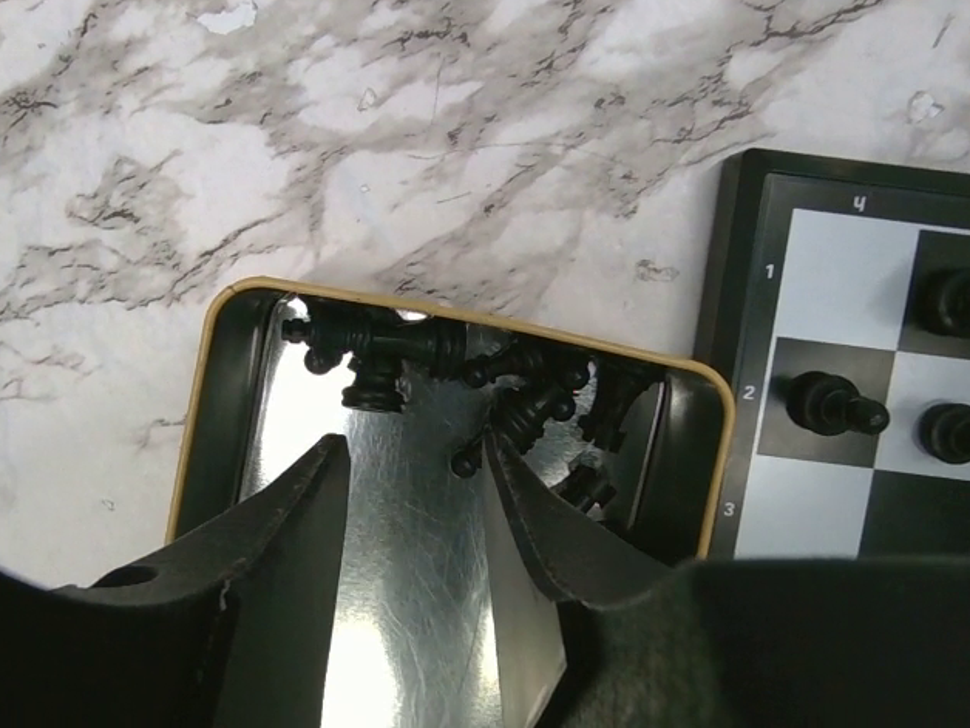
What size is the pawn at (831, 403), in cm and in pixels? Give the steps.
True size: about 2.3 cm
Edge pixels: (786, 403), (881, 403)
Size in pixels = 881 - 786 = 95 px
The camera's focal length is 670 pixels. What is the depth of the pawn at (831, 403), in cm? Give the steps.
Depth = focal length * true size / size in pixels = 670 * 2.3 / 95 = 16.2 cm
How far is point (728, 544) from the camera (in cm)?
17.9
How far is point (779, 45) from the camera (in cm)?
18.2
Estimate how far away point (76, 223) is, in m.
0.189
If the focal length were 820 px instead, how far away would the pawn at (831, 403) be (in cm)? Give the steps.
Depth = focal length * true size / size in pixels = 820 * 2.3 / 95 = 19.9 cm
